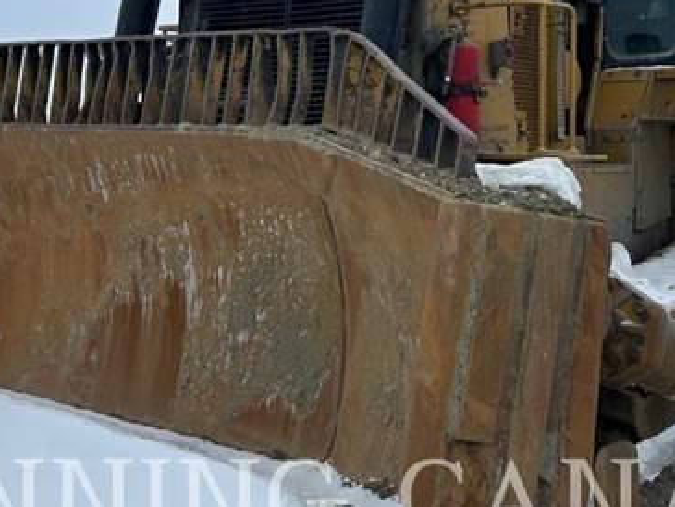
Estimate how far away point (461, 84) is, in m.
5.80
